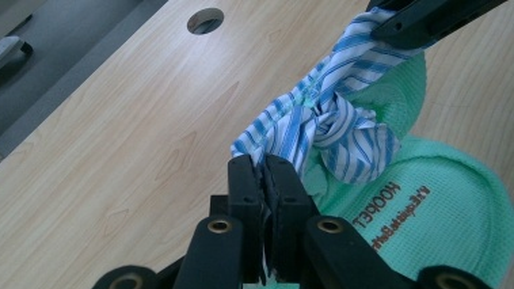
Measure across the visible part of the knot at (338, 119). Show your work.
True span ≈ 2.0 cm
Opposite edges: (317, 144), (350, 105)
Span in the image = √((350 − 317)² + (144 − 105)²) = 51 px
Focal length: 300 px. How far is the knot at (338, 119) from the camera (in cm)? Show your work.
Depth = focal length × true span / span in the image = 300 × 2.0 / 51 = 11.8 cm
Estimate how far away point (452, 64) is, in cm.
25.9
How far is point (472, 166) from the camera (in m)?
0.210
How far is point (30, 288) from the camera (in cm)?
26.2
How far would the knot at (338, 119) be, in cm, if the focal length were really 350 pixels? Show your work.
Depth = focal length × true span / span in the image = 350 × 2.0 / 51 = 13.7 cm
